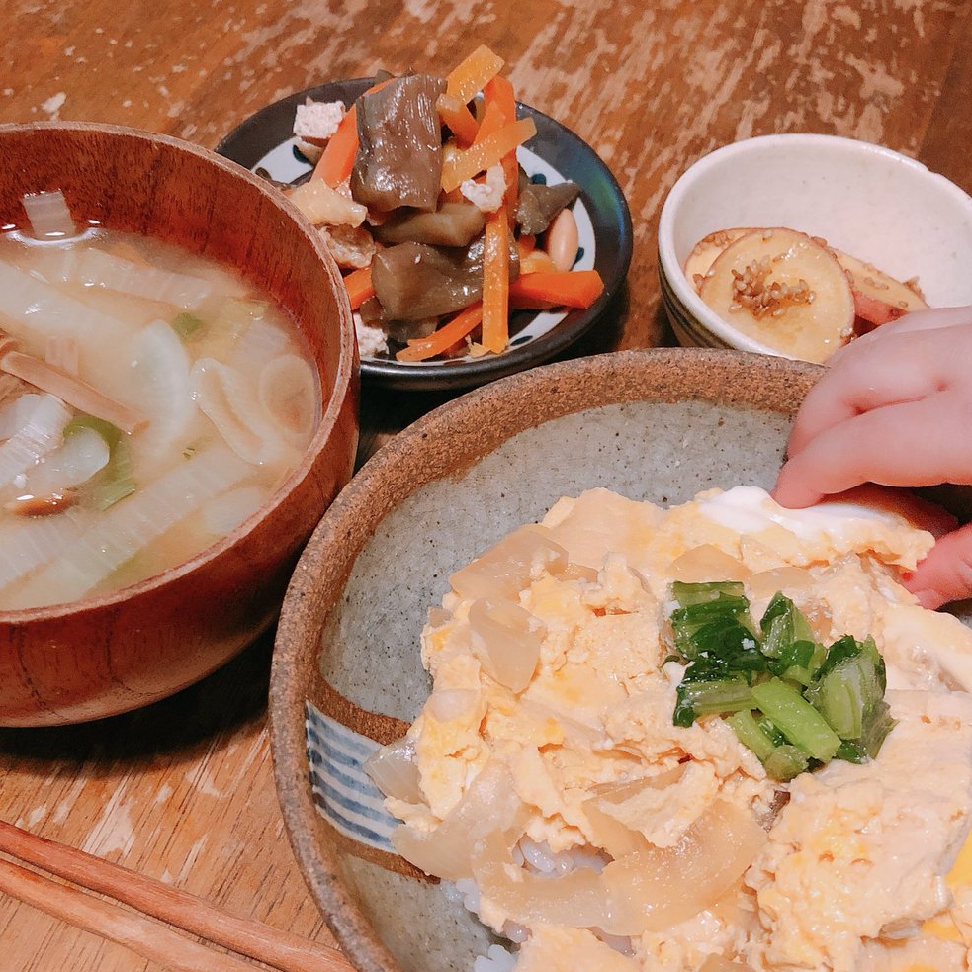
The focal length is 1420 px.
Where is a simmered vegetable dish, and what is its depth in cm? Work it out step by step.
Location: (440, 212)
Edge pixels: (366, 91), (508, 344)
Span in the image = √((508 - 366)² + (344 - 91)²) = 290 px
Actual span ≈ 8.8 cm
Depth = focal length × actual span / span in the image = 1420 × 8.8 / 290 = 43.1 cm
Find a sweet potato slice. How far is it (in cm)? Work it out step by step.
Location: (782, 293)
Edge pixels: (716, 258), (852, 329)
Span in the image = √((852 - 716)² + (329 - 258)²) = 153 px
Actual span ≈ 4.6 cm
Depth = focal length × actual span / span in the image = 1420 × 4.6 / 153 = 42.7 cm
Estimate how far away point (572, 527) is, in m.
0.358
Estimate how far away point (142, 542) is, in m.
0.338
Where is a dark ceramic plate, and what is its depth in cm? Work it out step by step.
Location: (537, 160)
Edge pixels: (230, 132), (612, 293)
Span in the image = √((612 - 230)² + (293 - 132)²) = 415 px
Actual span ≈ 12.7 cm
Depth = focal length × actual span / span in the image = 1420 × 12.7 / 415 = 43.5 cm
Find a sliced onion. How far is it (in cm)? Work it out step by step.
Location: (132, 526)
Edge pixels: (16, 604), (234, 457)
Span in the image = √((234 - 16)² + (604 - 457)²) = 263 px
Actual span ≈ 6.3 cm
Depth = focal length × actual span / span in the image = 1420 × 6.3 / 263 = 34.0 cm
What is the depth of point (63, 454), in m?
0.347
